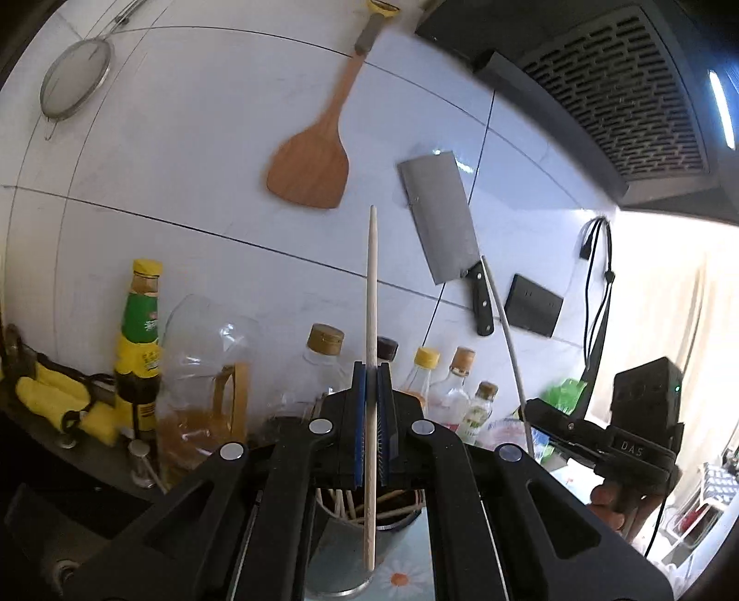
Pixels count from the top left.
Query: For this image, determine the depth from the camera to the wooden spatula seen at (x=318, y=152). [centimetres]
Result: 31.3 cm
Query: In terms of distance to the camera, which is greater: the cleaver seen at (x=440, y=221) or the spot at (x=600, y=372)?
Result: the spot at (x=600, y=372)
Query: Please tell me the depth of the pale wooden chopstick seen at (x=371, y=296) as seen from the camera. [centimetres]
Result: 14.3 cm
